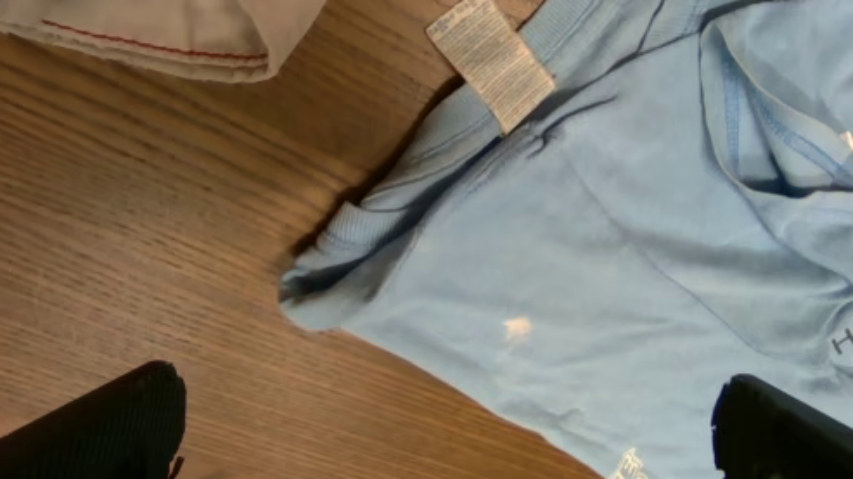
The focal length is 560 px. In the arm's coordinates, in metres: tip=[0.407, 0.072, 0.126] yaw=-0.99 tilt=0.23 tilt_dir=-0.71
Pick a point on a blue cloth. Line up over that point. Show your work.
Blue cloth: at (725, 220)
Spot straight below the gripper: (376, 153)
Offset right in the picture ≈ 0.155 m
Offset up in the picture ≈ -0.039 m
Picture right, in the arm's axes = (cos(yaw), sin(yaw)) = (cos(-0.99), sin(-0.99)) = (0.549, -0.836)
Picture up, in the arm's axes = (-sin(yaw), cos(yaw)) = (0.836, 0.549)
Move = offset right × picture right + offset up × picture up = 0.155 × (0.549, -0.836) + (-0.039) × (0.836, 0.549) = (0.052, -0.151) m
Goal = tip + move = (0.407, 0.072) + (0.052, -0.151) = (0.459, -0.079) m
Length of the move = √(0.052² + (-0.151)²) = 0.160 m
Lined up before moving (within 0.02 m)? 0.160 ≥ 0.02, so no
